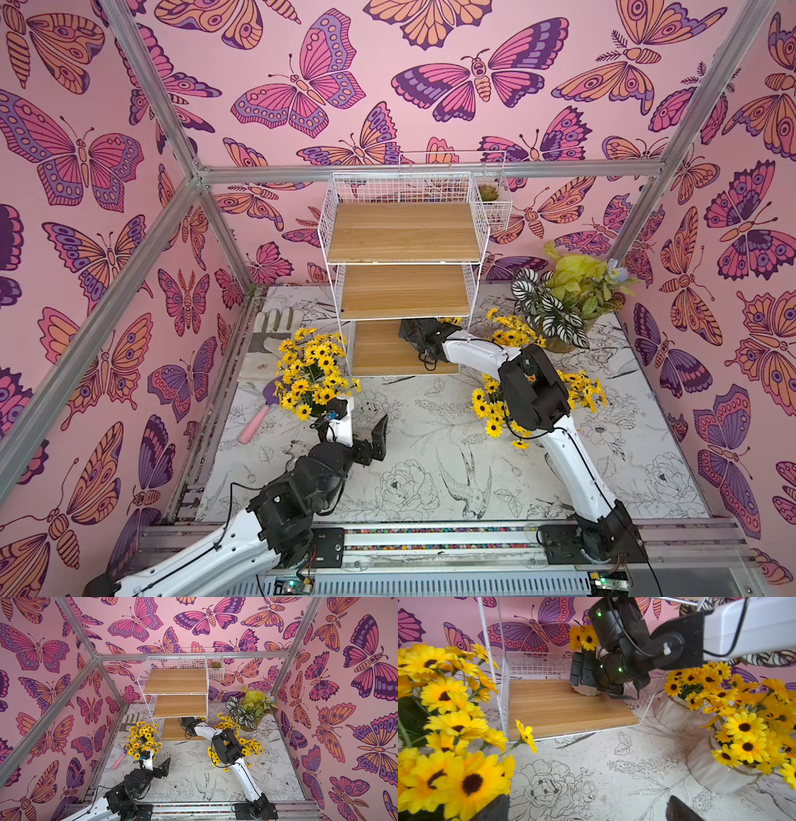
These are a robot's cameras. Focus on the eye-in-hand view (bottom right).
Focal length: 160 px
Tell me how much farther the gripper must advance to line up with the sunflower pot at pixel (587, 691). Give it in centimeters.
32.4 centimeters along the approach axis.
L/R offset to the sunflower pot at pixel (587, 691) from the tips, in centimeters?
Looks like 0.3 centimeters to the left.
